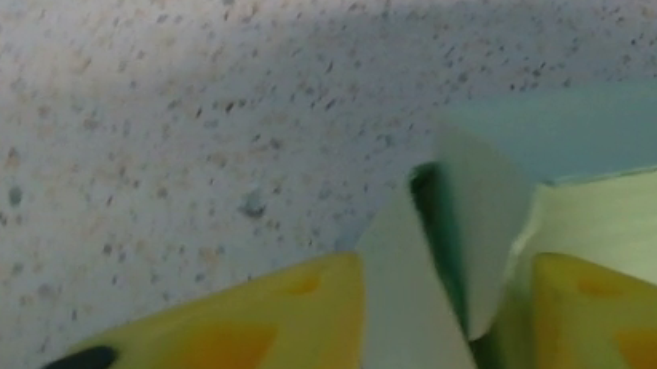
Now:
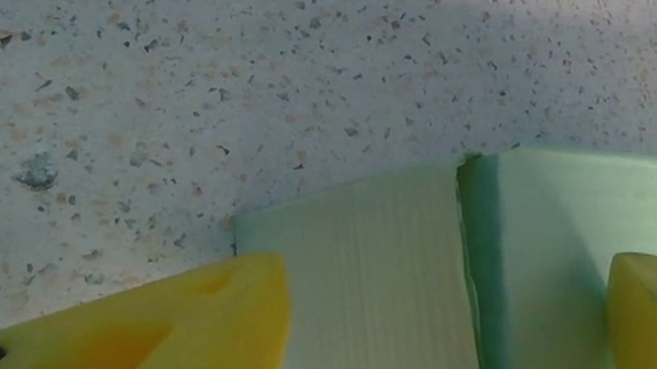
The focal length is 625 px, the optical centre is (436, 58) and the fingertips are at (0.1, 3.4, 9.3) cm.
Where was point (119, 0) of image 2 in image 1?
[305, 72]
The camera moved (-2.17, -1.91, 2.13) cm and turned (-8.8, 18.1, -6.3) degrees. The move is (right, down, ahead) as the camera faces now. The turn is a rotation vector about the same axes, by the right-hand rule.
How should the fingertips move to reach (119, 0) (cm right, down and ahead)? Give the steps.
Same point in image 1: (305, 72)
Lens distortion: small
With the camera's turn undone = (305, 72) rotated by (8.8, -18.1, 6.3) degrees = (78, -58)
Shift in y = -58 − 0 = -58 px
Pixels from centre = -58 − 58 = -116 px
Depth = (focal length × move down − pixels from centre × move ahead) ÷ shift = (625 × (-1.91) − (-116) × 2.13) ÷ (-58) = (-1193.75 − (-247.08)) ÷ (-58) = -946.67 ÷ (-58) = 16.3 cm
Right of the camera = (x − centre x) × depth ÷ focal length = (119 − 436) × 16.3 ÷ 625 = -8.3 cm
Down from the camera = (y − centre y) × depth ÷ focal length = (0 − 58) × 16.3 ÷ 625 = -1.5 cm
Offset = (right, down, depth) − fingertips = (-8.3, -1.5, 16.3) − (0.1, 3.4, 9.3) = (-8.4, -4.9, 7.0) cm
Would the fingertips close on that exact spot? no
